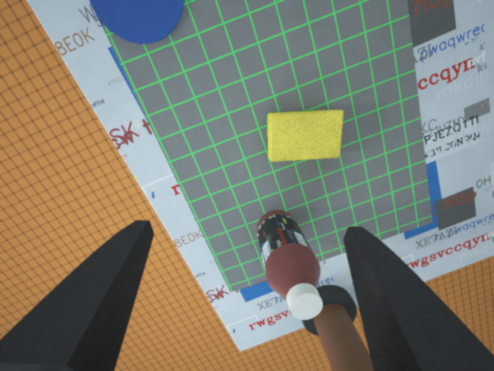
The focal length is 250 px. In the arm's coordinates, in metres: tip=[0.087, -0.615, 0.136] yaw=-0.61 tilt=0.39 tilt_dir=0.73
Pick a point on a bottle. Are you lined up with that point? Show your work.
Bottle: at (289, 263)
Going straight down, the gripper lands at: (236, 155)
Offset right in the picture ~ 0.050 m
Offset up in the picture ~ -0.086 m
Picture right, in the arm's axes = (cos(yaw), sin(yaw)) = (cos(-0.61), sin(-0.61)) = (0.820, -0.573)
Picture up, in the arm's axes = (-sin(yaw), cos(yaw)) = (0.573, 0.820)
Move = offset right * picture right + offset up * picture up = 0.050 * (0.820, -0.573) + (-0.086) * (0.573, 0.820) = (-0.008, -0.099) m
Target = tip + move = (0.087, -0.615) + (-0.008, -0.099) = (0.079, -0.714) m
Length of the move = sqrt((-0.008)**2 + (-0.099)**2) = 0.099 m
Lined up (within 0.02 m)? 0.099 >= 0.02, so no
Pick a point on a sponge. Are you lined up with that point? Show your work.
Sponge: at (304, 134)
Going straight down, the gripper lands at: (236, 155)
Offset right in the picture ~ 0.079 m
Offset up in the picture ~ 0.030 m
Picture right, in the arm's axes = (cos(yaw), sin(yaw)) = (cos(-0.61), sin(-0.61)) = (0.820, -0.573)
Picture up, in the arm's axes = (-sin(yaw), cos(yaw)) = (0.573, 0.820)
Move = offset right * picture right + offset up * picture up = 0.079 * (0.820, -0.573) + 0.030 * (0.573, 0.820) = (0.082, -0.021) m
Target = tip + move = (0.087, -0.615) + (0.082, -0.021) = (0.169, -0.636) m
Length of the move = sqrt(0.082**2 + (-0.021)**2) = 0.085 m
Lined up (within 0.02 m)? 0.085 >= 0.02, so no
